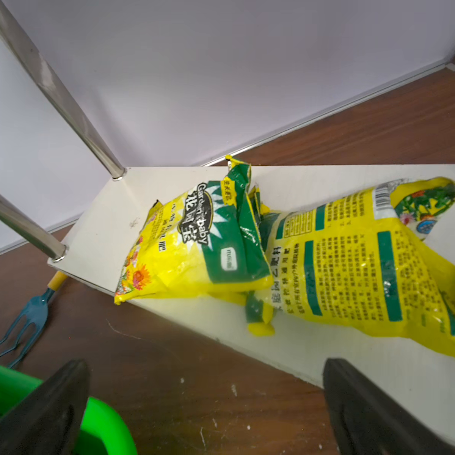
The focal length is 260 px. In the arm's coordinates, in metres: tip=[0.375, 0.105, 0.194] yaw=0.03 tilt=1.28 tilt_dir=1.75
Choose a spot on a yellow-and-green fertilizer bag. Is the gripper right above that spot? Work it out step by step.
Yellow-and-green fertilizer bag: at (359, 273)
Spot straight below the gripper: (289, 442)
Error right in the picture ≈ 0.073 m
Error up in the picture ≈ 0.052 m
Picture right, in the arm's axes = (cos(yaw), sin(yaw)) = (cos(0.03), sin(0.03)) = (1.000, 0.030)
Picture up, in the arm's axes = (-sin(yaw), cos(yaw)) = (-0.030, 1.000)
Move = error right × picture right + error up × picture up = 0.073 × (1.000, 0.030) + 0.052 × (-0.030, 1.000) = (0.071, 0.054) m
Goal = tip + move = (0.375, 0.105) + (0.071, 0.054) = (0.446, 0.159) m
Length of the move = √(0.071² + 0.054²) = 0.089 m
Lined up (within 0.02 m)? 0.089 ≥ 0.02, so no
